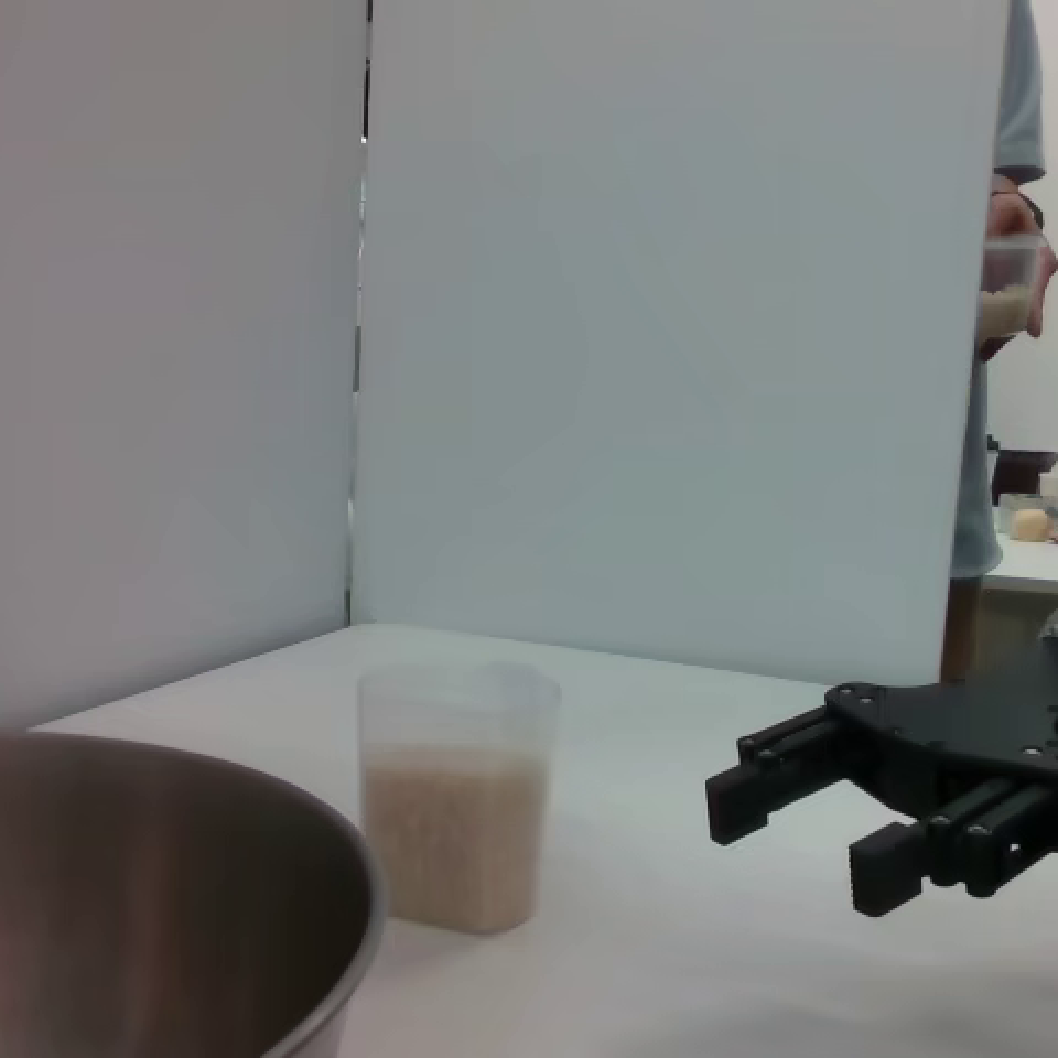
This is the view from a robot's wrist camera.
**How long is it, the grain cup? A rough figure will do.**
about 87 millimeters

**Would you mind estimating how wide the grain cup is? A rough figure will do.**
about 60 millimeters

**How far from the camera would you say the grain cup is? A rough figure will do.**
about 416 millimeters

